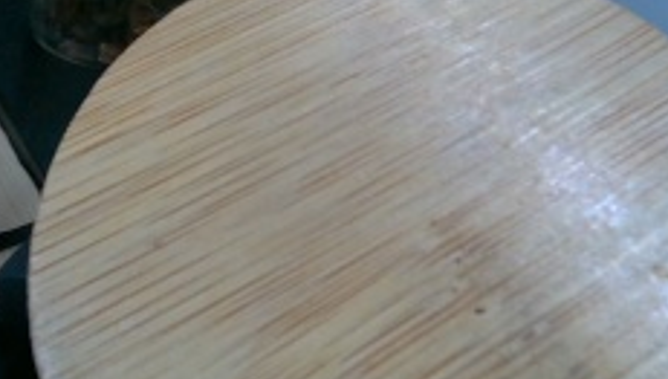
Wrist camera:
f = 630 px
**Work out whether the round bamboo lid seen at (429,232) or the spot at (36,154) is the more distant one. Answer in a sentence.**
Of the round bamboo lid seen at (429,232) and the spot at (36,154), the more remote from the camera is the spot at (36,154).

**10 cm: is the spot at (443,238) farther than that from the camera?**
no

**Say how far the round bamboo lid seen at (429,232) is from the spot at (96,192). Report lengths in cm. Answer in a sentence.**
Going straight from the round bamboo lid seen at (429,232) to the spot at (96,192) covers 3.7 cm.

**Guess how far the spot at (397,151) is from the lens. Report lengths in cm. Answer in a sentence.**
In this image, the depth of the spot at (397,151) is roughly 7.4 cm.

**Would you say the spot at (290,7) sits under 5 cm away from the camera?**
no

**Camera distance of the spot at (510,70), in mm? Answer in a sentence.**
The camera sees the spot at (510,70) at a depth of 81 mm.

